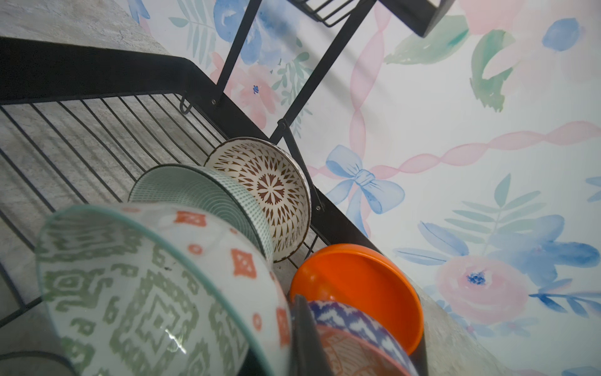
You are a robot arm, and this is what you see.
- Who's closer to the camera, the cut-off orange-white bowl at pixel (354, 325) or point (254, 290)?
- Comparing the cut-off orange-white bowl at pixel (354, 325) with point (254, 290), the nearer to the camera is point (254, 290).
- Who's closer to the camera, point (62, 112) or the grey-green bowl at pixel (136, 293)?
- Comparing point (62, 112) with the grey-green bowl at pixel (136, 293), the nearer to the camera is the grey-green bowl at pixel (136, 293).
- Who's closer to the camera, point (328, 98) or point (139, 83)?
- Comparing point (328, 98) with point (139, 83), the nearer to the camera is point (139, 83).
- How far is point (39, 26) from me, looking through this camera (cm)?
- Judging by eye, point (39, 26) is 26.3 centimeters from the camera.
